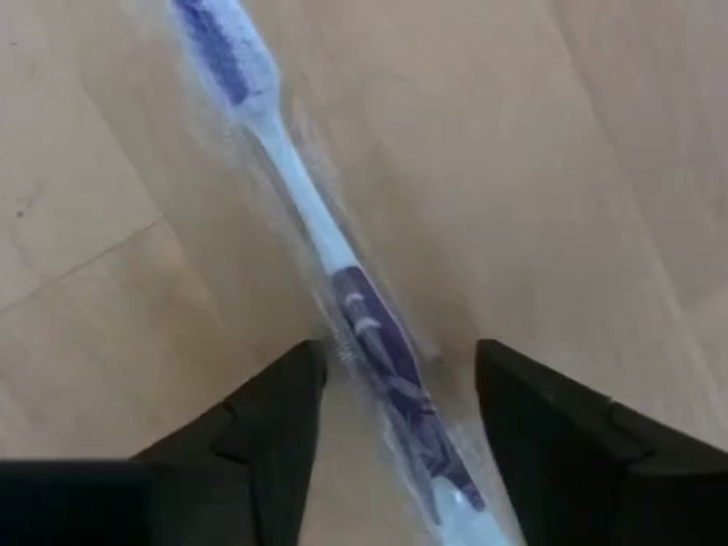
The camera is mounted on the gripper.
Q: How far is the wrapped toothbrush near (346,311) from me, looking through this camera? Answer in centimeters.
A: 10.7 cm.
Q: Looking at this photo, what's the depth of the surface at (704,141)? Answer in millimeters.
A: 114 mm.
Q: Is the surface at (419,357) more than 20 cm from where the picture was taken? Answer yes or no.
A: No.
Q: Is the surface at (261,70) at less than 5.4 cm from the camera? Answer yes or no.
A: No.
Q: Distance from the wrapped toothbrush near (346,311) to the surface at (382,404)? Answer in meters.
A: 0.023 m.
